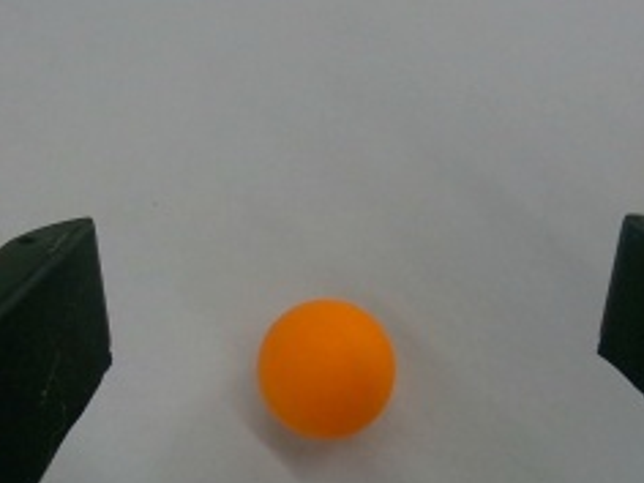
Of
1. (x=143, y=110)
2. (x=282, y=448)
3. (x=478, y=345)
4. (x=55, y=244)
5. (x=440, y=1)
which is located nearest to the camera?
(x=55, y=244)

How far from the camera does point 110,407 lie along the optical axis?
0.592ft

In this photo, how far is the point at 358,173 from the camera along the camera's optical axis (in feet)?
0.752

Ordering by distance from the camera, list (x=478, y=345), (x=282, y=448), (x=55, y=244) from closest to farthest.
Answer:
1. (x=55, y=244)
2. (x=282, y=448)
3. (x=478, y=345)

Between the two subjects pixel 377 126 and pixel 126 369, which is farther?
pixel 377 126

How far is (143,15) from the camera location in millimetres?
261

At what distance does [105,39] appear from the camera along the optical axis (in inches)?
9.95

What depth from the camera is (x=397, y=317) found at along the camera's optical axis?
0.201 metres

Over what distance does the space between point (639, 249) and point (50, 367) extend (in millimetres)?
89

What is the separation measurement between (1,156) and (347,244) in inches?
5.27

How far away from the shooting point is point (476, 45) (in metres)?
0.267

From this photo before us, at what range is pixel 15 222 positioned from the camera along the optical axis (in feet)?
0.683

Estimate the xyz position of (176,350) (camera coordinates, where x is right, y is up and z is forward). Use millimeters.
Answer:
(-47, -35, 191)

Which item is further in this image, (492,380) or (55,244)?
(492,380)

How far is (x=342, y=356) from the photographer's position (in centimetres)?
15.9

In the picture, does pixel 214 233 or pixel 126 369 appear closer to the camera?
pixel 126 369

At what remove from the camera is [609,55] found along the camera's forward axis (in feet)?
0.882

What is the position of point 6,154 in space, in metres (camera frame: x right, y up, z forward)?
(-0.119, 0.033, 0.222)

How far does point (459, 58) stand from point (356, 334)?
153 mm

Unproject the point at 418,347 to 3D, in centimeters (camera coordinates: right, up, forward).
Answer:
(3.2, -3.5, 19.7)

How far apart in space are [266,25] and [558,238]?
0.499ft

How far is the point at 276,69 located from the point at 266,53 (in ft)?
0.034

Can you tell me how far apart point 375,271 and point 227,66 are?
0.110 metres
